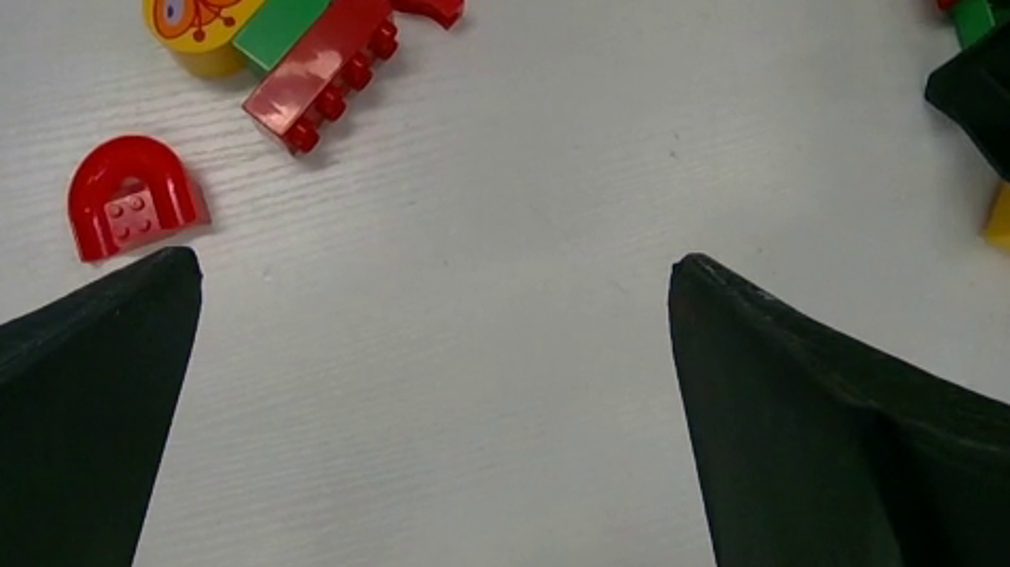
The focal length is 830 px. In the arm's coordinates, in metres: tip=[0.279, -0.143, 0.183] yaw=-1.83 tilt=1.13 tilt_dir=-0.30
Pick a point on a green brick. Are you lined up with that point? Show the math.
Green brick: at (285, 18)
Going straight down, the gripper lands at: (407, 326)
Error right in the image ≈ -0.047 m
Error up in the image ≈ 0.108 m
Image right, in the arm's axes = (cos(yaw), sin(yaw)) = (cos(-1.83), sin(-1.83)) = (-0.256, -0.967)
Image up, in the arm's axes = (-sin(yaw), cos(yaw)) = (0.967, -0.256)
Move = error right × image right + error up × image up = -0.047 × (-0.256, -0.967) + 0.108 × (0.967, -0.256) = (0.116, 0.018) m
Goal = tip + move = (0.279, -0.143) + (0.116, 0.018) = (0.395, -0.125) m
Distance to move = √(0.116² + 0.018²) = 0.117 m
Lined up (within 0.02 m)? 0.117 ≥ 0.02, so no
